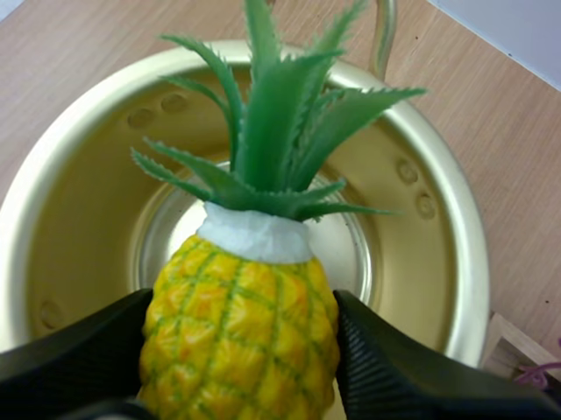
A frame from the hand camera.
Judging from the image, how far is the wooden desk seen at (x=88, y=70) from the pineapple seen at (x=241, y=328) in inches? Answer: about 7.6 inches
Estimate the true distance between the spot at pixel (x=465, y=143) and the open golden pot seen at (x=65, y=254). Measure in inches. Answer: about 8.3 inches
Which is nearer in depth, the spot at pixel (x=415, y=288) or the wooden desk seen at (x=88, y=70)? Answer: the spot at pixel (x=415, y=288)
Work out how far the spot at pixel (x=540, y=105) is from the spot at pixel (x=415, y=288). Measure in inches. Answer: about 6.2 inches
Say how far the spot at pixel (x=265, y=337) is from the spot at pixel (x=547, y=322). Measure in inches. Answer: about 7.3 inches
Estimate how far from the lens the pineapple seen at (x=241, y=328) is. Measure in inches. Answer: about 3.0 inches
